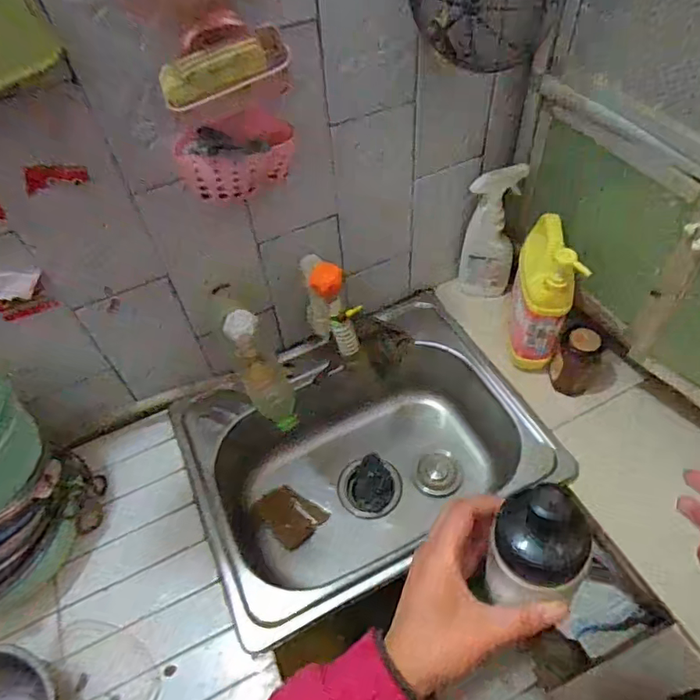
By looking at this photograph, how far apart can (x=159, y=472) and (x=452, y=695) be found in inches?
34.62

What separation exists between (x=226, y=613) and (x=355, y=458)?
36.8 centimetres

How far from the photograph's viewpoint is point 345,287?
0.870 meters

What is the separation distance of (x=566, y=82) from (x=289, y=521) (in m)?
0.753

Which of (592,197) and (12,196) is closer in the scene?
(12,196)

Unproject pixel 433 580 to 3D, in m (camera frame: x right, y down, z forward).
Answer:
(0.057, 0.157, 0.354)

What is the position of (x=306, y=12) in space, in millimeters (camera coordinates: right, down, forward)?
(-46, -360, 553)

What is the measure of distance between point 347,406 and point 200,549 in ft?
1.179

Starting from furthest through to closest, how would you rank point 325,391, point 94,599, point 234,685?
point 325,391 → point 94,599 → point 234,685

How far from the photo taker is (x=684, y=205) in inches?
23.20

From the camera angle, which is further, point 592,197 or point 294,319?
point 294,319

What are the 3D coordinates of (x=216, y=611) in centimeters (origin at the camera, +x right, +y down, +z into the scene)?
(-17.2, 33.5, 66.4)

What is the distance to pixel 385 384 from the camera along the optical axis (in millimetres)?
971

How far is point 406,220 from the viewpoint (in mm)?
843

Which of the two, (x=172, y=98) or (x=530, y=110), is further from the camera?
(x=530, y=110)

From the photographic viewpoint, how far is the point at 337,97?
2.113ft

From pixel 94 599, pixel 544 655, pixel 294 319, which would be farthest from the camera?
pixel 544 655

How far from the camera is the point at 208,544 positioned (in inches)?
28.35

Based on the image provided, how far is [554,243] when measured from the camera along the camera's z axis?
0.706m

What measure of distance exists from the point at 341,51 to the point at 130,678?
30.96 inches

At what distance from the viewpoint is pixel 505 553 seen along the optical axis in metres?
0.342

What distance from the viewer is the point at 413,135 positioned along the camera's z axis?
73.1cm

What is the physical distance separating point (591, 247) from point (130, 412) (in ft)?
2.414
